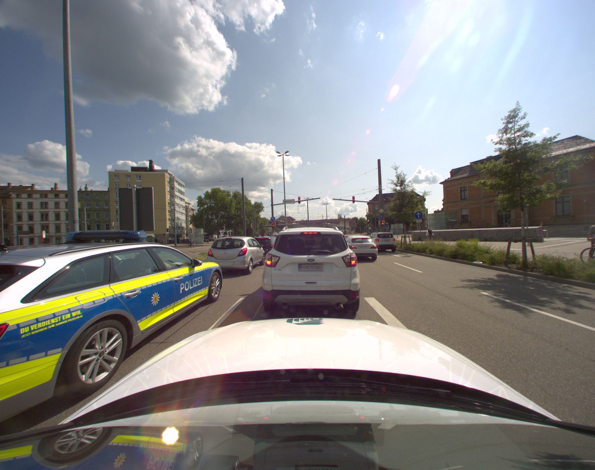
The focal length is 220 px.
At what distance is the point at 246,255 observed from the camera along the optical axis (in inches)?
336

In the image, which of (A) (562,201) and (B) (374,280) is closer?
(B) (374,280)

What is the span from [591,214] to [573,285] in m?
37.2

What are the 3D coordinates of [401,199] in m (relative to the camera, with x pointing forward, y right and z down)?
(19.54, 8.80, -2.96)

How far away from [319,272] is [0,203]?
103307mm

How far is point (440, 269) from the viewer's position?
9289 millimetres

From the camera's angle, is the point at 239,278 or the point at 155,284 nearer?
the point at 155,284

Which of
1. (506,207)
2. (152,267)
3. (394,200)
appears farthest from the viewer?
(394,200)

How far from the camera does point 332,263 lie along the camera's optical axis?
3690mm

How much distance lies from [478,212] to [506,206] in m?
38.7

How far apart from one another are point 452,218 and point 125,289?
43.2 metres

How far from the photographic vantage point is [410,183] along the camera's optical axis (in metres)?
18.9

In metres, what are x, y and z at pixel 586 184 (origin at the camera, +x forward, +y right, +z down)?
(28.70, 36.74, -6.22)

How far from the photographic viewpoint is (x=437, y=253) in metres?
13.6

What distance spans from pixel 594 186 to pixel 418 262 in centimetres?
3593

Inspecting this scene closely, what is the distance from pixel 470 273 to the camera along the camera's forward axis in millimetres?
8062

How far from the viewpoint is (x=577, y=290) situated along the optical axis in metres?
5.70

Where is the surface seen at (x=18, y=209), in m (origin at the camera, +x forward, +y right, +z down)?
(63.24, -80.43, -6.80)

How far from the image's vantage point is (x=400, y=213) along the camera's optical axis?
19.4 m

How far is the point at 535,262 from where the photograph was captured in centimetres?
813

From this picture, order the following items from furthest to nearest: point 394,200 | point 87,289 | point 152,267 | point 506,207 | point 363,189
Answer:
point 363,189 → point 394,200 → point 506,207 → point 152,267 → point 87,289

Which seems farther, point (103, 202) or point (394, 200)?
point (103, 202)

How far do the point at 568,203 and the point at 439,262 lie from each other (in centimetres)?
4082
